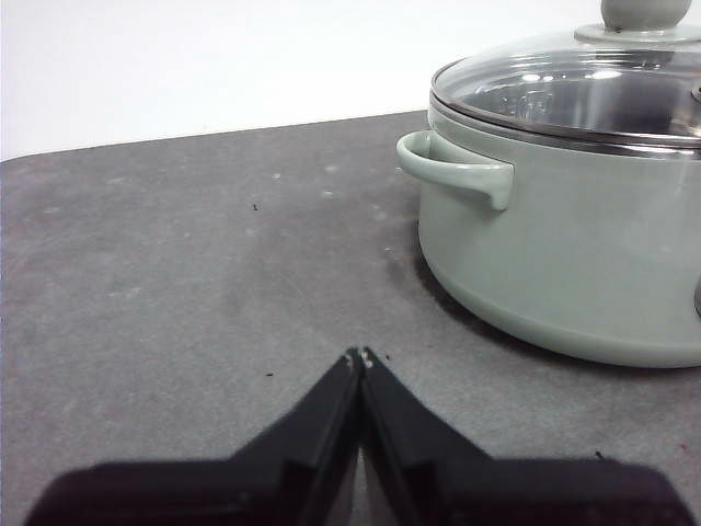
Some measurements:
What is the distance between the camera and pixel 246,148?
Options: 0.666 m | 0.150 m | 0.247 m | 0.406 m
0.666 m

What is the distance between the camera and pixel 525,132?
Options: 0.237 m | 0.443 m
0.237 m

What is the distance between the camera and pixel 38,61?
Options: 2.168 m | 0.959 m | 1.442 m | 0.638 m
0.638 m

What is the distance between the camera and pixel 36,489?
Options: 0.242 m | 0.467 m | 0.126 m
0.242 m

What is the distance between the camera and pixel 142,456?
Options: 0.365 m | 0.256 m
0.256 m

